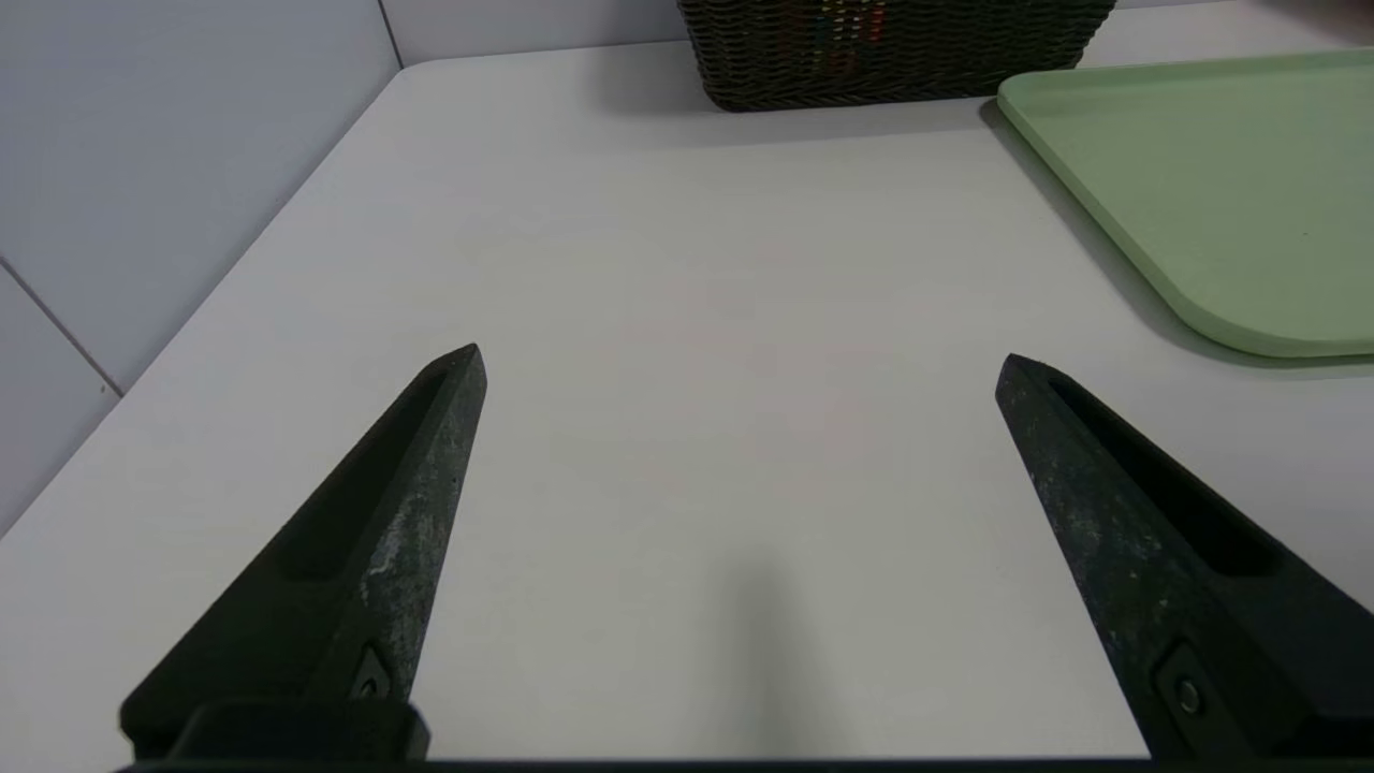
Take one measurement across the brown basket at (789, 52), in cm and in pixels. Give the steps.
Real size ≈ 23.7 cm
Edge pixels: (697, 55), (1080, 55)
Size in the image = 1080 - 697 = 383 px
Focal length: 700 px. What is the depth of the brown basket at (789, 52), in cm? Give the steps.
Distance from the camera = focal length · real size / size in the image = 700 · 23.7 / 383 = 43.3 cm
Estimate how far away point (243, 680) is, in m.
0.062
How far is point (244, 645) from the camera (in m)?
0.066
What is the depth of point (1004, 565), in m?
0.197
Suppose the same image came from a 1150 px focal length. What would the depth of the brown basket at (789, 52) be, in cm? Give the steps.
Distance from the camera = focal length · real size / size in the image = 1150 · 23.7 / 383 = 71.2 cm
